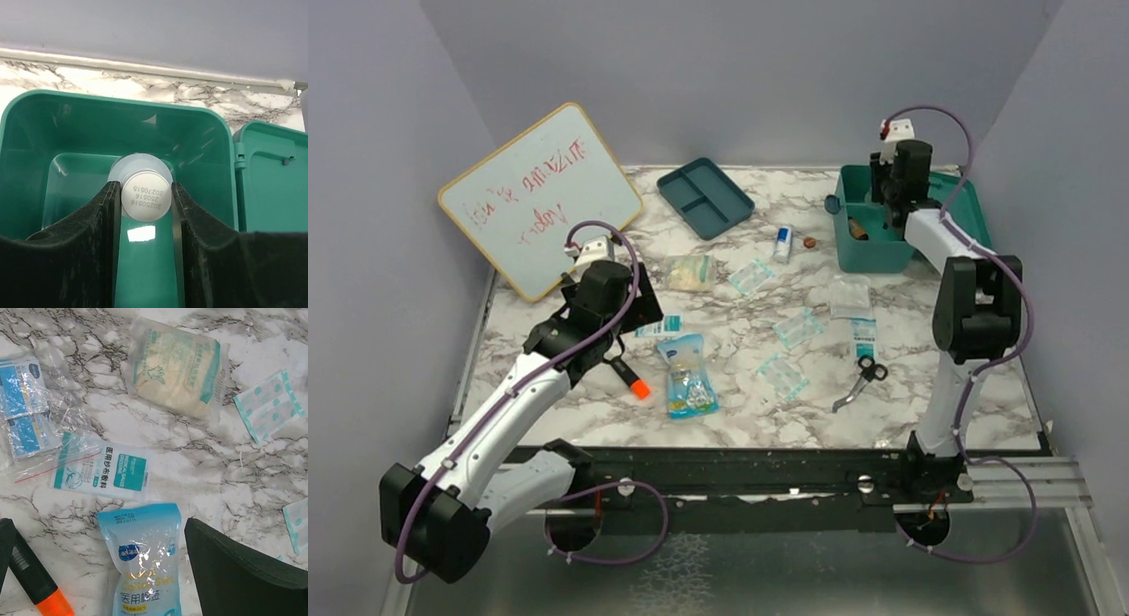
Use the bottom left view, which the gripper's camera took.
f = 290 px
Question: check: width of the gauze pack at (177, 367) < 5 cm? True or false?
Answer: false

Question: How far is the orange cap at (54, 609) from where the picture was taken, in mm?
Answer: 278

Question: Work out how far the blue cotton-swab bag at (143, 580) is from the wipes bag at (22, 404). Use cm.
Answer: 20.9

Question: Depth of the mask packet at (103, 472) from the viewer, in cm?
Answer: 30.6

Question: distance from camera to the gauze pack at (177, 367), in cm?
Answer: 31.0

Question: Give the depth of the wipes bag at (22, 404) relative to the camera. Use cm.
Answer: 27.5

